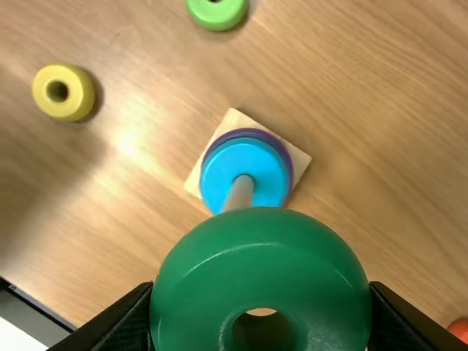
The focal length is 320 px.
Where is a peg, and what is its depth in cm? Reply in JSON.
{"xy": [240, 192], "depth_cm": 18.8}
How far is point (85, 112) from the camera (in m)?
0.282
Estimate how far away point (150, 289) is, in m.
0.089
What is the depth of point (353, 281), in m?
0.079
